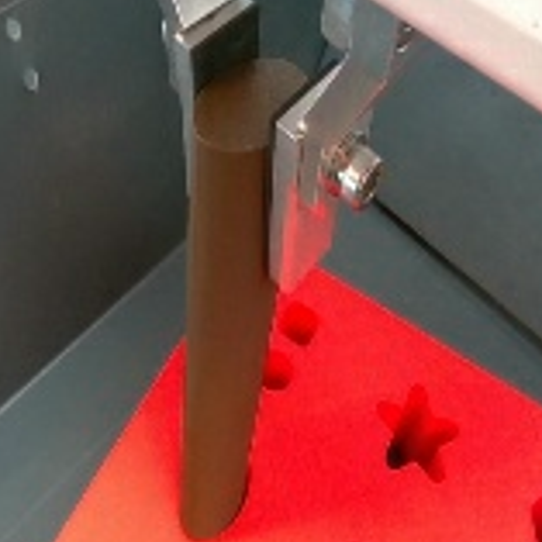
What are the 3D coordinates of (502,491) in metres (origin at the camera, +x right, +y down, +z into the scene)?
(0.102, 0.073, 0.239)

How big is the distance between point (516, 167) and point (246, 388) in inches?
9.82

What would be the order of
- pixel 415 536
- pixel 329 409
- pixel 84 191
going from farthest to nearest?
pixel 84 191
pixel 329 409
pixel 415 536

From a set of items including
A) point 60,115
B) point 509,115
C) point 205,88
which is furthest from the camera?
point 509,115

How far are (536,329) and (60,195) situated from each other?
286 mm

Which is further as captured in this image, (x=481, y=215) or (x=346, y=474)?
(x=481, y=215)

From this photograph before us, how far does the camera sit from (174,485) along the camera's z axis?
233mm

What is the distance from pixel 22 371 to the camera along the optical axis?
0.30 m

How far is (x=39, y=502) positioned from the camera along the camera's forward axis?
27.4 centimetres

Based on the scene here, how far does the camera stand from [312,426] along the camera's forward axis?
25.0cm

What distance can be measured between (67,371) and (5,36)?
143mm

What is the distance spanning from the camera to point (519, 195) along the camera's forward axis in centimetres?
34.2

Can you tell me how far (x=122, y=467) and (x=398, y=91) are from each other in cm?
26.3

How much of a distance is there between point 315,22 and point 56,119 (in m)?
0.20

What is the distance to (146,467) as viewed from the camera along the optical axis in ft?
0.77

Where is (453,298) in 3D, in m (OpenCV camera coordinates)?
(0.116, 0.014, 0.353)

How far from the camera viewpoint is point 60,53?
27.3cm

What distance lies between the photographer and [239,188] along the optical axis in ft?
0.38

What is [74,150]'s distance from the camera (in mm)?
292

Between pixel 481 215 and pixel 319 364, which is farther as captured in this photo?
pixel 481 215

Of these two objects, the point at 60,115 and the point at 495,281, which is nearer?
the point at 60,115

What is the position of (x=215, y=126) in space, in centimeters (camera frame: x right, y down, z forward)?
(-1.2, -2.3, 11.6)

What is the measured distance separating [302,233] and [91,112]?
20.7 centimetres
